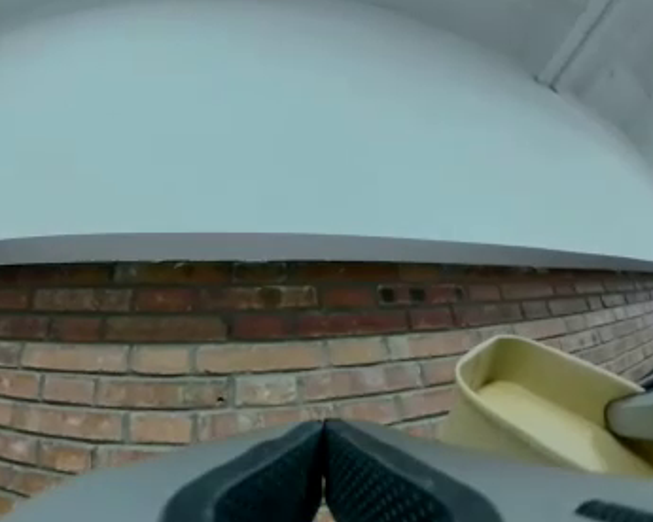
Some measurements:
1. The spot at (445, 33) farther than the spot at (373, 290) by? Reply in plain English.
Subtracting the depth of the spot at (373, 290) from that of the spot at (445, 33) gives 756 millimeters.
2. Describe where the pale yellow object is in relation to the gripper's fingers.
The pale yellow object is next to the gripper's fingers, on their right.
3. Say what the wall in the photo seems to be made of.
The wall seems to be made of bricks.
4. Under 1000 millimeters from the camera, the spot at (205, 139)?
yes
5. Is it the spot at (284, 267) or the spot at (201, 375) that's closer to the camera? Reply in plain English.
Of the spot at (284, 267) and the spot at (201, 375), the one in front from the camera's view is the spot at (201, 375).
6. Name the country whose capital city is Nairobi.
Kenya
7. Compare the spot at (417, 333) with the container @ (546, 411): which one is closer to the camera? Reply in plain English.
Between the spot at (417, 333) and the container @ (546, 411), the lens is nearest to the container @ (546, 411).
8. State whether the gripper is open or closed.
The gripper looks closed, with its two fingertips touching.
